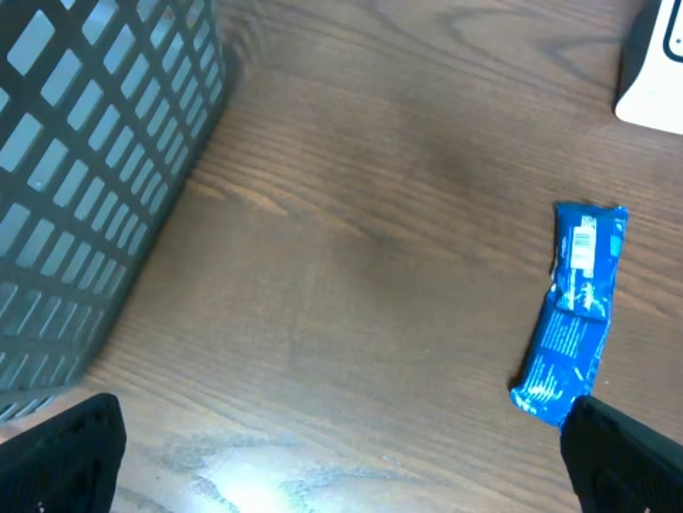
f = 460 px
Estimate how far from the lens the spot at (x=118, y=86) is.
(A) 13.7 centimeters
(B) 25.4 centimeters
B
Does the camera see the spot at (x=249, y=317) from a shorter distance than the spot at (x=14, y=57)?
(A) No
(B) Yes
A
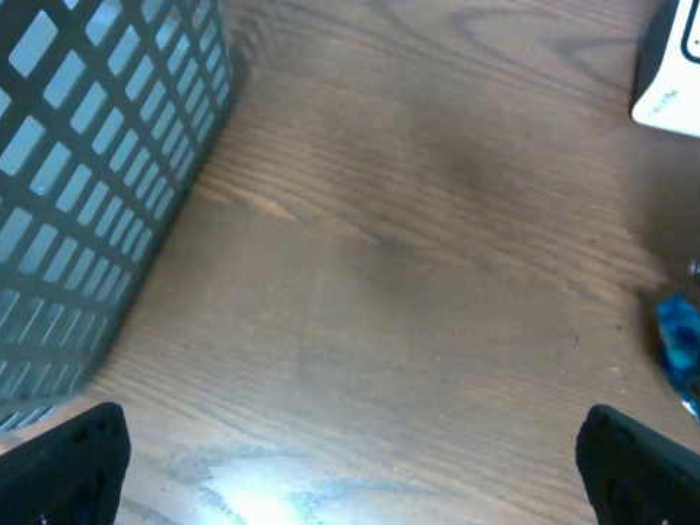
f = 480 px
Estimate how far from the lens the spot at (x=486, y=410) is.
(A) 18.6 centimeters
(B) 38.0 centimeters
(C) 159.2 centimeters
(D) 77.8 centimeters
B
